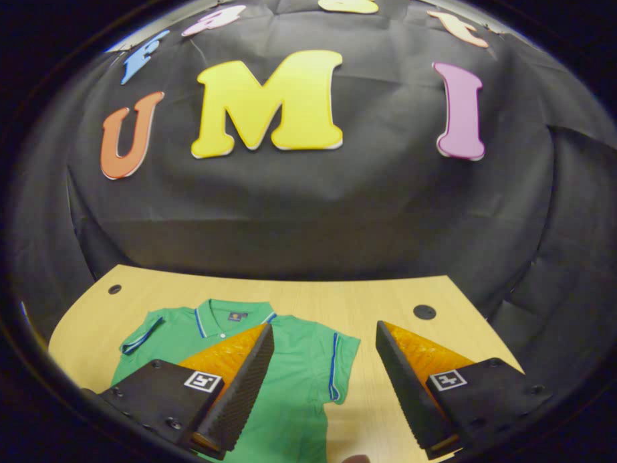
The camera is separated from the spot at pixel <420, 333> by 33.7 cm.
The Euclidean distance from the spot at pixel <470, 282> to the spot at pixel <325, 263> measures 49.7 cm.
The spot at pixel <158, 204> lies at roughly 46.1 cm from the camera.
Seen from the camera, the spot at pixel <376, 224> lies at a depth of 49.6 cm.
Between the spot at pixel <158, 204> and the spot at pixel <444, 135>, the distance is 74.1 cm.
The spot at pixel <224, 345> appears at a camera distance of 10.1 cm.
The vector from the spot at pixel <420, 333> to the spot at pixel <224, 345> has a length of 38.6 cm.
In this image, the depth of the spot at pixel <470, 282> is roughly 54.6 cm.
